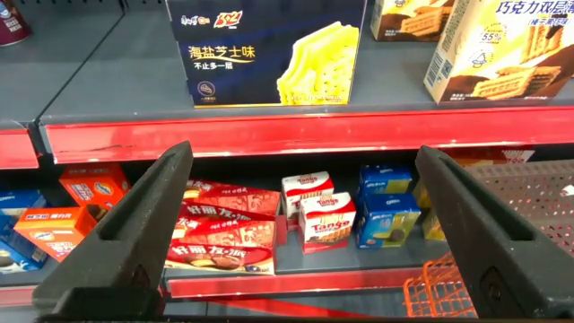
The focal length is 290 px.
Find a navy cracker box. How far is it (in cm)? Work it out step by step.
Location: (265, 49)
Endpoints: (180, 53), (356, 53)
Size in pixels = 356 - 180 = 176 px
Actual size ~ 16.5 cm
Distance = focal length * actual size / size in pixels = 290 * 16.5 / 176 = 27.2 cm
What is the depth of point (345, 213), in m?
0.51
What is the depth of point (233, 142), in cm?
32.2
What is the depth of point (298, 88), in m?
0.30
